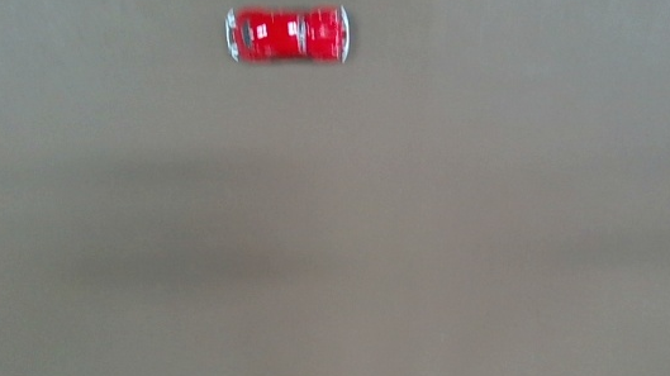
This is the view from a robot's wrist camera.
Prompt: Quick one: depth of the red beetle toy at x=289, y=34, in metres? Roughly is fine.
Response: It's 0.46 m away.

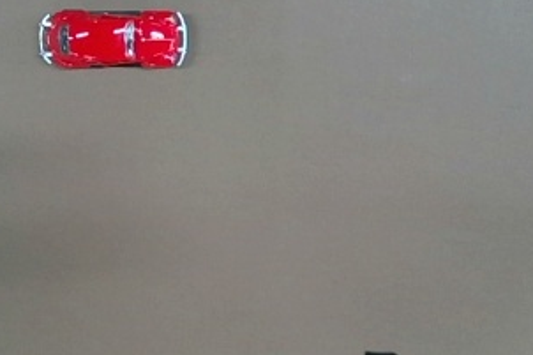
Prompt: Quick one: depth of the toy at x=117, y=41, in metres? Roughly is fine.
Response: It's 0.53 m away.

